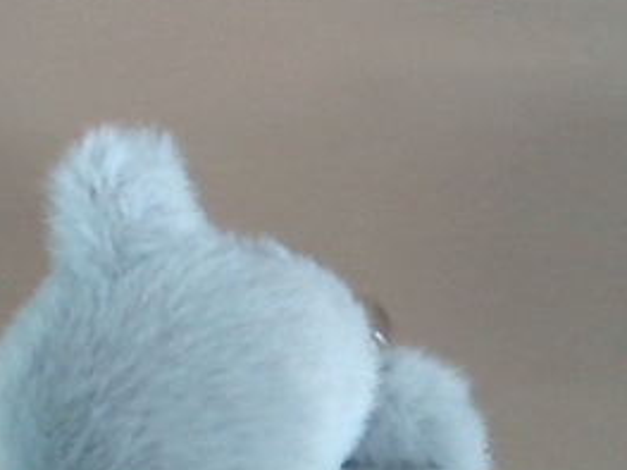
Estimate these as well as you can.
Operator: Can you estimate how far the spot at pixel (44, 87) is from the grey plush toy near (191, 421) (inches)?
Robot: 8.1 inches
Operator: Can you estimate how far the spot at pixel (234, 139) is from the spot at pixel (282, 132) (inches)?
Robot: 0.7 inches
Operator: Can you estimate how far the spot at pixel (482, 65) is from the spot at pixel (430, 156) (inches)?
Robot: 1.4 inches
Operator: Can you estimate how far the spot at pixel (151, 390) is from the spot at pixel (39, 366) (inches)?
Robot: 0.7 inches
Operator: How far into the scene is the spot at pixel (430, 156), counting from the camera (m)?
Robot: 0.332 metres
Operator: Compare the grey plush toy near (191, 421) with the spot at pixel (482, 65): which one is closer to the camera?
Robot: The grey plush toy near (191, 421)
